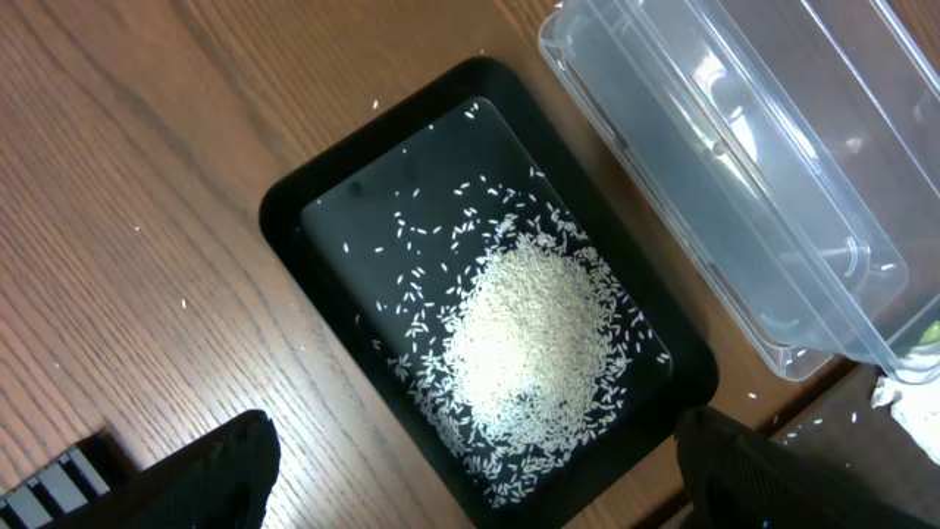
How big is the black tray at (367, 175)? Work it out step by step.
Actual size ≈ 29.3 cm
Edge pixels: (368, 125), (618, 476)
Apparent size = √((618 - 368)² + (476 - 125)²) = 431 px
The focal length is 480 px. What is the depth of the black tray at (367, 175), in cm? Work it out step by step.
Distance = focal length · actual size / apparent size = 480 · 29.3 / 431 = 32.6 cm
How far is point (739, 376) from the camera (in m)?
0.35
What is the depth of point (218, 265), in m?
0.31
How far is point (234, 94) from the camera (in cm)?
32.2
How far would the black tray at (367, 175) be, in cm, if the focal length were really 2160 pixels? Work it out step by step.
Distance = focal length · actual size / apparent size = 2160 · 29.3 / 431 = 146.8 cm
